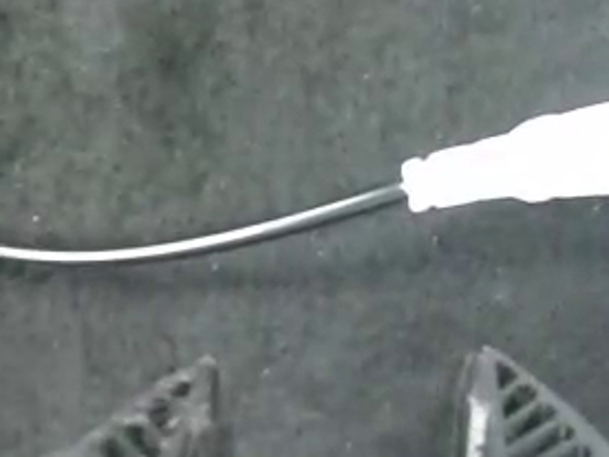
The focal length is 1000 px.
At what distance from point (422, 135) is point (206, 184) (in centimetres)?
3.6

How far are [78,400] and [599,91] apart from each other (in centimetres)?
9.6

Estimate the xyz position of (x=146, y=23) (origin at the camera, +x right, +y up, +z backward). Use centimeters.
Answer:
(-2.6, 3.4, -16.7)

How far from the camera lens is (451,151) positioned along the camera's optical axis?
15.6cm

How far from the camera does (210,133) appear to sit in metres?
0.163

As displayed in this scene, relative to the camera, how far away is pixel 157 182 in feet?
0.533

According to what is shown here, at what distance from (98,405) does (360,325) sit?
0.141ft

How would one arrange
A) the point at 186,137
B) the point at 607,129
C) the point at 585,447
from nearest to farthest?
the point at 585,447 → the point at 607,129 → the point at 186,137

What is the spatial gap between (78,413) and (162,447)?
4.9cm

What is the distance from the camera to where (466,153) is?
0.495ft

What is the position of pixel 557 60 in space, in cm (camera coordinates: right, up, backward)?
(4.1, 2.7, -16.1)

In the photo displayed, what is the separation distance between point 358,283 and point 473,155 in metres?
0.027

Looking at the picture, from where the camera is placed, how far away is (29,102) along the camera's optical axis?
166 mm

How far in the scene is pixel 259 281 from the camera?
0.159 m

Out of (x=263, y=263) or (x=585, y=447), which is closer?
(x=585, y=447)

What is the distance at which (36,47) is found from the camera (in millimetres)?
167

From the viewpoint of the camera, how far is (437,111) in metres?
0.161

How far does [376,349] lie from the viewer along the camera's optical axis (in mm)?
156

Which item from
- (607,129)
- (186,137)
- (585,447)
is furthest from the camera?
(186,137)

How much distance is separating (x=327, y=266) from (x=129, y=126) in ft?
0.130

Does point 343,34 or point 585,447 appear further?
point 343,34

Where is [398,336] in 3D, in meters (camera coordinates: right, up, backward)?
(0.015, -0.017, -0.156)
